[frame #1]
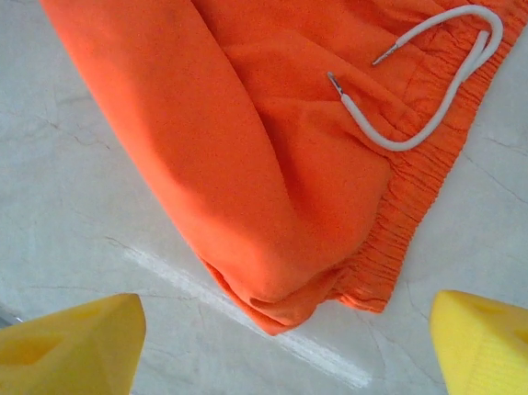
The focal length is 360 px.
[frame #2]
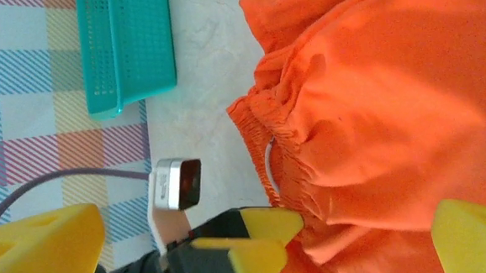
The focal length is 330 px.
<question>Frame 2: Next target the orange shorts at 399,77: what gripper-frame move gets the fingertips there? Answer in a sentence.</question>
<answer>The fingertips will meet the orange shorts at 399,77 after a gripper-frame move of 7.2 centimeters to the right, 0.4 centimeters up and 9.3 centimeters forward.</answer>
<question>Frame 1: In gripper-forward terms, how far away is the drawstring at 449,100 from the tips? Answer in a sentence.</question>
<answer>Counting only the direction the gripper points, the drawstring at 449,100 is ahead of the jaw tips by 14.3 centimeters.</answer>
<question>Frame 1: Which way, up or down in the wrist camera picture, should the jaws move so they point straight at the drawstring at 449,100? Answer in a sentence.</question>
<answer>Aiming the end effector at the drawstring at 449,100 requires, in the camera image, a move up.</answer>
